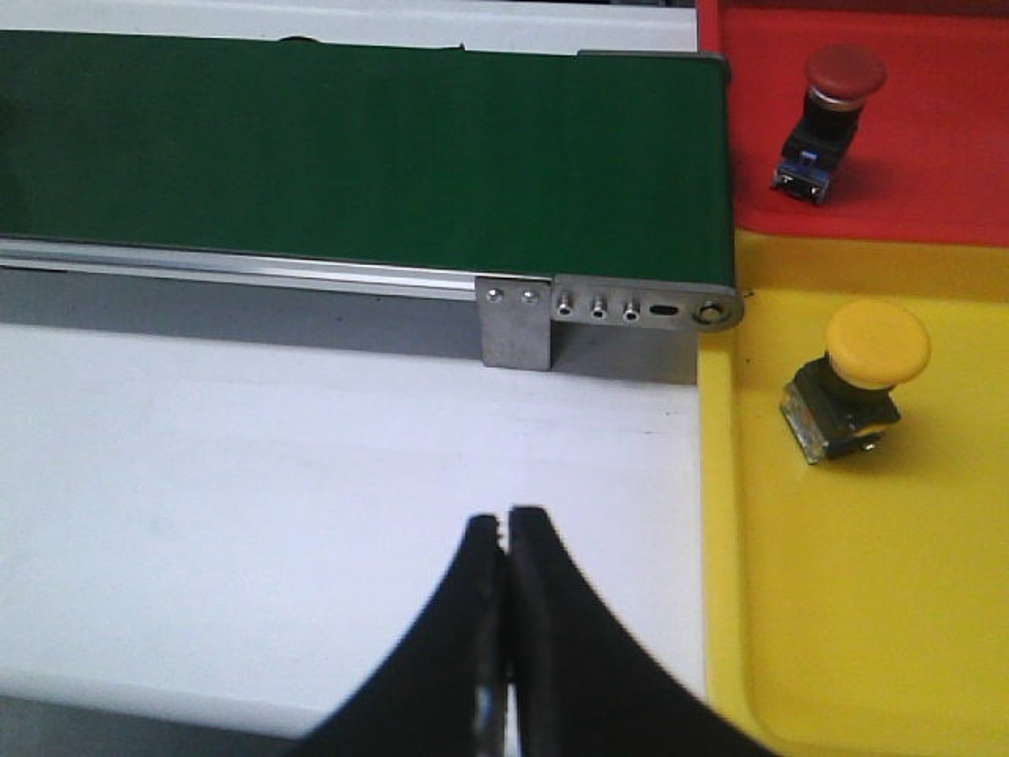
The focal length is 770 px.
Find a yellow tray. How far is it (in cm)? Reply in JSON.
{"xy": [856, 571], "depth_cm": 32.4}
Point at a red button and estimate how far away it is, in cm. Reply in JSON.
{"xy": [845, 71], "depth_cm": 38.1}
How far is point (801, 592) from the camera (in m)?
0.32
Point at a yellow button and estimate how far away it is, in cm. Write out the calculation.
Position in the image: (877, 343)
Edge pixels: (878, 300), (878, 388)
Size in pixels = 388 - 300 = 88 px
Actual size ≈ 3.6 cm
Distance from the camera = focal length · actual size / size in pixels = 770 · 3.6 / 88 = 31.5 cm
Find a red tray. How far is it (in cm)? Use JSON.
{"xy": [923, 177], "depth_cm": 44.5}
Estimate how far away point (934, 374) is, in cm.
37.4
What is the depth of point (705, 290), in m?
0.32
